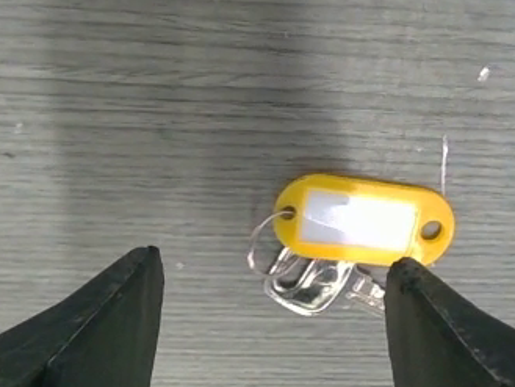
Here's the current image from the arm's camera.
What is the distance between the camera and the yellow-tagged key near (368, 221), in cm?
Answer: Roughly 17.5 cm from the viewpoint.
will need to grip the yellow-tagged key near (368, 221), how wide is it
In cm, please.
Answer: Around 2.2 cm, I'd say.
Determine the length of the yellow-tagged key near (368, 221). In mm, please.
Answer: I'd guess 47 mm.
